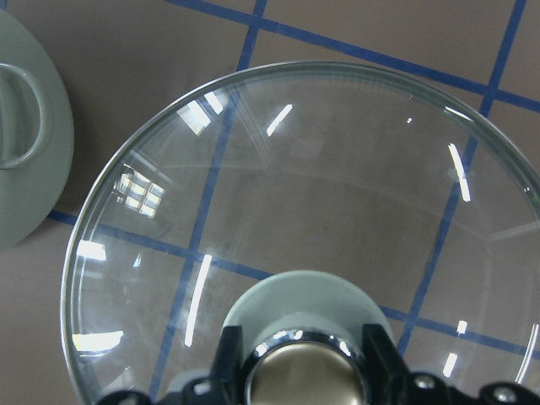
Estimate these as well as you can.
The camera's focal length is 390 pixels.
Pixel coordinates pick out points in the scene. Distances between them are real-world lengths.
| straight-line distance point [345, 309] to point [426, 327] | 30 cm |
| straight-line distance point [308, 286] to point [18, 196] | 26 cm |
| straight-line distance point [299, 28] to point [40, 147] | 25 cm |
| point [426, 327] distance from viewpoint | 40 cm |
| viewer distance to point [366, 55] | 37 cm |
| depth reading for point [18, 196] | 30 cm |
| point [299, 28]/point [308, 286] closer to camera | point [308, 286] |
